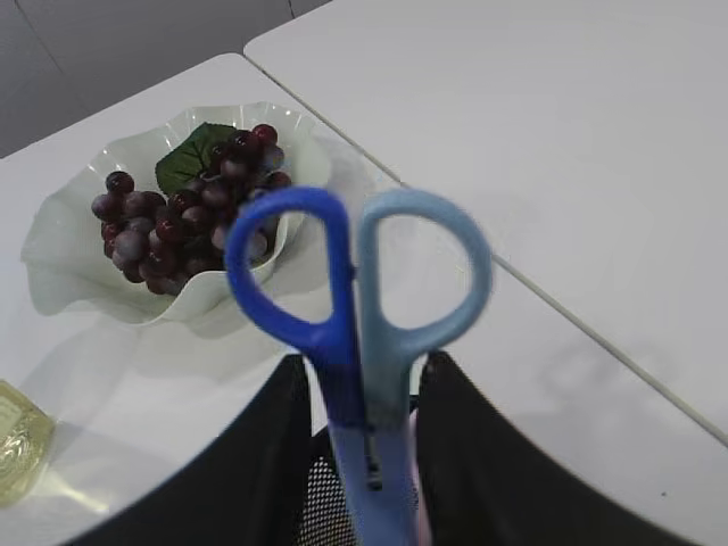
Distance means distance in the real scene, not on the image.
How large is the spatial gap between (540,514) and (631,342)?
24.4 centimetres

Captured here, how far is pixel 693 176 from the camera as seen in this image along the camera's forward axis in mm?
350

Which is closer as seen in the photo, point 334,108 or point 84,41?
point 334,108

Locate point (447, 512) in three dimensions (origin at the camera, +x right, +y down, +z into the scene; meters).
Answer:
(0.013, 0.043, 0.092)

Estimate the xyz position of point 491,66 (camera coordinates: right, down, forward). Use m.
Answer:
(0.113, -0.167, 0.506)

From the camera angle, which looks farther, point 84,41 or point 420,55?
point 84,41

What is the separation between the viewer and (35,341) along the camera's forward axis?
1.305ft

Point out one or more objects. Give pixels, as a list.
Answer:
- scissors (364, 296)

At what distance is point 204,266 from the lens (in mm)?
362

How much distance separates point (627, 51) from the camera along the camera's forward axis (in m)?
0.467

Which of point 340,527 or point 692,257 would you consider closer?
point 340,527

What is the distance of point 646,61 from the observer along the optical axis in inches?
17.74

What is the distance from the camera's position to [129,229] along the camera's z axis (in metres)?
0.356

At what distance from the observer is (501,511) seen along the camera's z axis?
66 millimetres

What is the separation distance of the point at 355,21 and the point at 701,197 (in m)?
0.452

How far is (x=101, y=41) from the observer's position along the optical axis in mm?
926

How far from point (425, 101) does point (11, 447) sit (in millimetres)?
389

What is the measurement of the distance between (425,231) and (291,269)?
0.312ft
